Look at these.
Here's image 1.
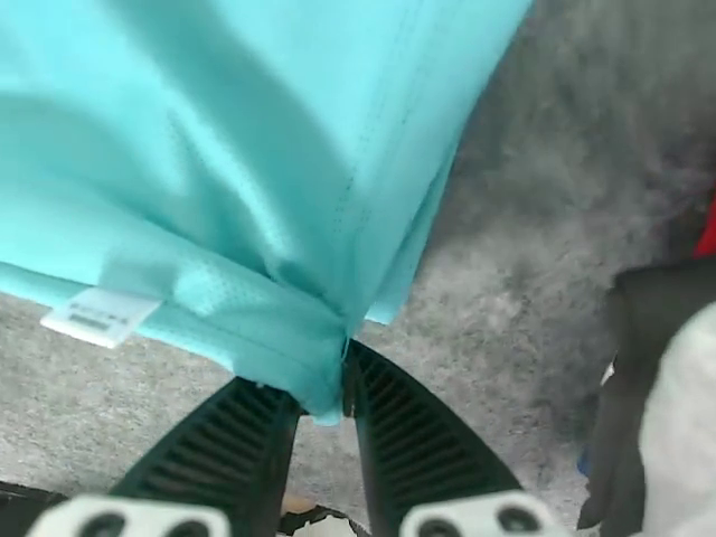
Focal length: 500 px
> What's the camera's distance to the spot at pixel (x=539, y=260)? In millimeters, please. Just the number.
143
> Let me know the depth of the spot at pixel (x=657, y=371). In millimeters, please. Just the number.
92
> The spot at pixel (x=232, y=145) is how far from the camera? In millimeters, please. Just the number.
117
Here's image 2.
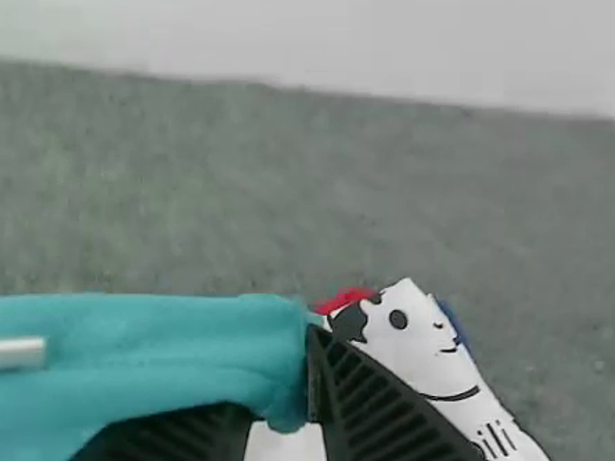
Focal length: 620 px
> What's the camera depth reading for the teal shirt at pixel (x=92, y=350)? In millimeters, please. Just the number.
112
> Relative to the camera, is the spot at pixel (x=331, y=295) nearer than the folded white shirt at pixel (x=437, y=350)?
No
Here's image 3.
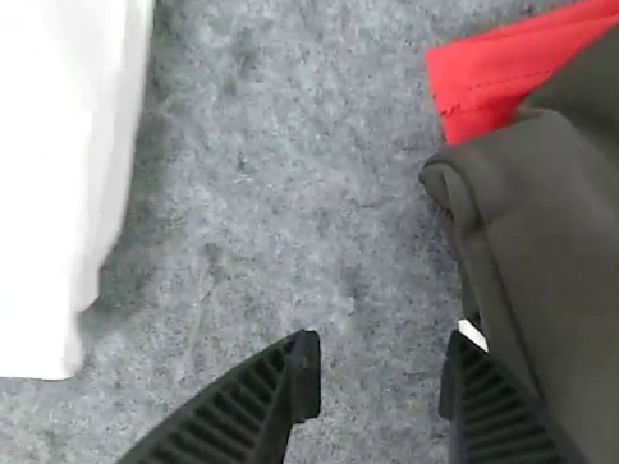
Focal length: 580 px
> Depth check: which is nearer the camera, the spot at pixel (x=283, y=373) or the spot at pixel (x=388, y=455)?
spot at pixel (x=283, y=373)
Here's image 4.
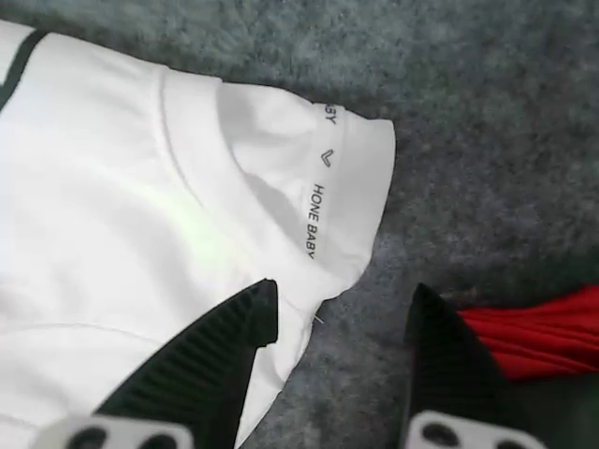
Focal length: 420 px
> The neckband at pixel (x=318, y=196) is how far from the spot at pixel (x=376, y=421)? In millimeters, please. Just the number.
117
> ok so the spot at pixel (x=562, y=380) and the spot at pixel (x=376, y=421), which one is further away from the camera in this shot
spot at pixel (x=376, y=421)
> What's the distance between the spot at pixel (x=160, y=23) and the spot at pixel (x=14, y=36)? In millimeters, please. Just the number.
51
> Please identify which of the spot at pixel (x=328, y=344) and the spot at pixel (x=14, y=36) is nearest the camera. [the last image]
spot at pixel (x=14, y=36)
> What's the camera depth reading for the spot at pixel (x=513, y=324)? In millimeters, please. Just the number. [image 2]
454
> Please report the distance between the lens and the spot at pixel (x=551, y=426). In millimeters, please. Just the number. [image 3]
93
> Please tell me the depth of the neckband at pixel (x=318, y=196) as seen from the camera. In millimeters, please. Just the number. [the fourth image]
160
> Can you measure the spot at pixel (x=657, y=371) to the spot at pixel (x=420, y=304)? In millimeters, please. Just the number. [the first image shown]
74
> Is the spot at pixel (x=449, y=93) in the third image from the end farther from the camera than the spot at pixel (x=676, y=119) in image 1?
Yes
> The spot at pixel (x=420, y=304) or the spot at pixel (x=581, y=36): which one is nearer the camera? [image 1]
spot at pixel (x=581, y=36)
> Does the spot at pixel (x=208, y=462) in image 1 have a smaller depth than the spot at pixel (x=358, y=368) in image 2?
Yes
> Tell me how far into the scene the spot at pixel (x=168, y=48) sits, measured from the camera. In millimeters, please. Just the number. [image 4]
146
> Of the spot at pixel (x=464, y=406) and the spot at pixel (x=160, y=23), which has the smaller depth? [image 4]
spot at pixel (x=464, y=406)
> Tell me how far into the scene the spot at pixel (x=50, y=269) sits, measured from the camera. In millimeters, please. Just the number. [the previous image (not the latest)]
191
